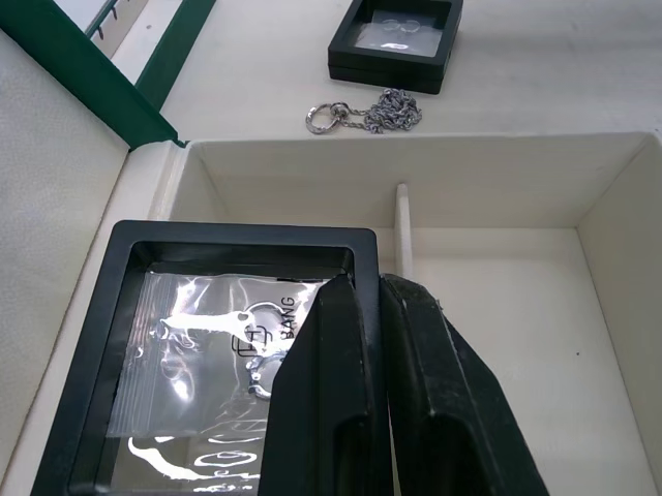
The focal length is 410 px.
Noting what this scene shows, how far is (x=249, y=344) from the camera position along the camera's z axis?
100 mm

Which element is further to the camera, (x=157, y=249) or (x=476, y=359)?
(x=157, y=249)

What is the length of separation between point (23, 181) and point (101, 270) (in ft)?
0.152

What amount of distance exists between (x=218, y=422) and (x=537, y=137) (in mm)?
128

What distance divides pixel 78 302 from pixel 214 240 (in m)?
0.065

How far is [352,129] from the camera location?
0.738 ft

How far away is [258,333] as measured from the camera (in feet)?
0.330

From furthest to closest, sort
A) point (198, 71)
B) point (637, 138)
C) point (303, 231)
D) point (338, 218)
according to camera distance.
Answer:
point (198, 71) → point (338, 218) → point (637, 138) → point (303, 231)

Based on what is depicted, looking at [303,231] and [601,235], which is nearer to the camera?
[303,231]

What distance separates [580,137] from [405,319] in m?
0.104

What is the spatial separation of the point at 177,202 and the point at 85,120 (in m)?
0.041

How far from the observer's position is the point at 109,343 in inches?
3.56

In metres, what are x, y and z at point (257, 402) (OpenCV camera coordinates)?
(-0.016, 0.035, 0.093)

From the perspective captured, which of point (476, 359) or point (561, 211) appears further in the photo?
point (561, 211)

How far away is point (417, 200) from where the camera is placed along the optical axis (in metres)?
0.167

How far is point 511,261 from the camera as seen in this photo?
171mm

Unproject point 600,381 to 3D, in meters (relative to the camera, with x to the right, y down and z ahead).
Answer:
(0.099, 0.048, 0.146)

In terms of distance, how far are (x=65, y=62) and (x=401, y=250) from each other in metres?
0.123

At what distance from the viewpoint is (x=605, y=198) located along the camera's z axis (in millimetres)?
156

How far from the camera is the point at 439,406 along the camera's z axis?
2.30 inches

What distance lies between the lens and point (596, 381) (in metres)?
0.146

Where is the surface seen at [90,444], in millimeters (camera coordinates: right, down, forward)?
(-48, 40, 82)

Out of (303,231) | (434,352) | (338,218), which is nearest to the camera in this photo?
(434,352)
